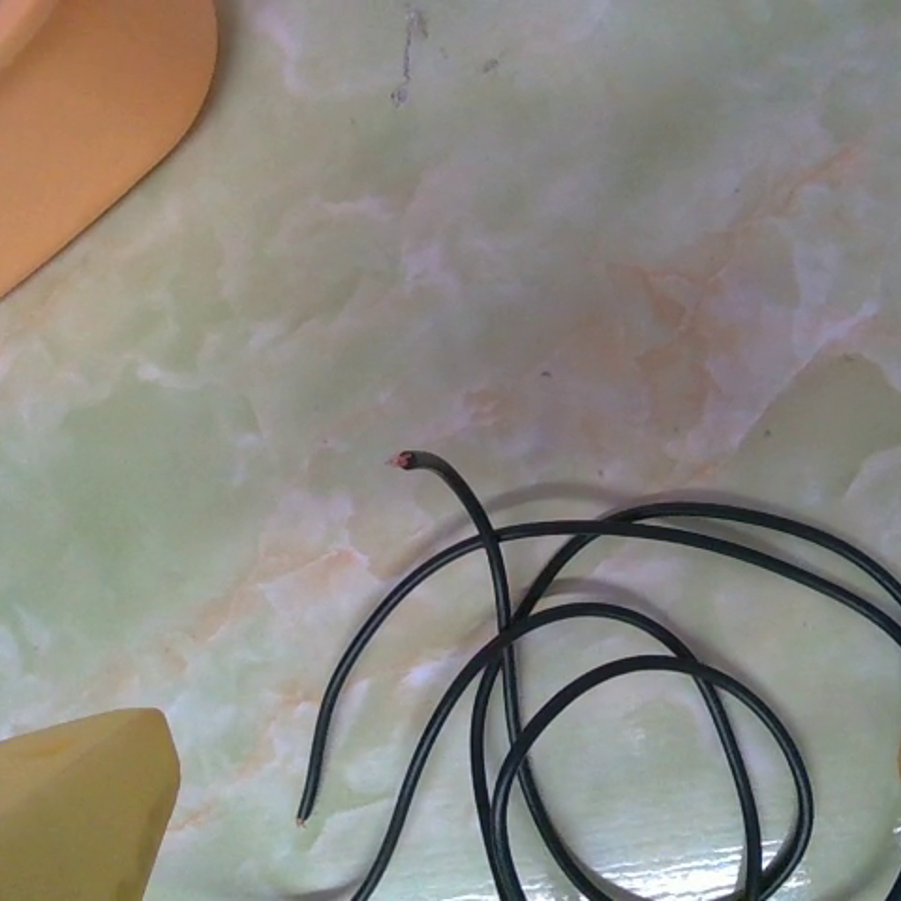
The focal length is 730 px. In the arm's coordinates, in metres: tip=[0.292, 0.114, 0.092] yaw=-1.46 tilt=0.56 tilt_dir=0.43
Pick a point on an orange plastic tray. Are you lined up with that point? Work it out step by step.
Orange plastic tray: pixel (49, 113)
Spot straight below the gripper: (602, 637)
Gap right in the picture ~ -0.110 m
Gap up in the picture ~ 0.117 m
Picture right, in the arm's axes = (cos(yaw), sin(yaw)) = (cos(-1.46), sin(-1.46)) = (0.111, -0.994)
Picture up, in the arm's axes = (-sin(yaw), cos(yaw)) = (0.994, 0.111)
Move = gap right * picture right + gap up * picture up = -0.110 * (0.111, -0.994) + 0.117 * (0.994, 0.111) = (0.104, 0.122) m
Goal = tip + move = (0.292, 0.114) + (0.104, 0.122) = (0.396, 0.236) m
Distance to move = sqrt(0.104**2 + 0.122**2) = 0.160 m
Lined up (within 0.02 m)? 0.160 >= 0.02, so no
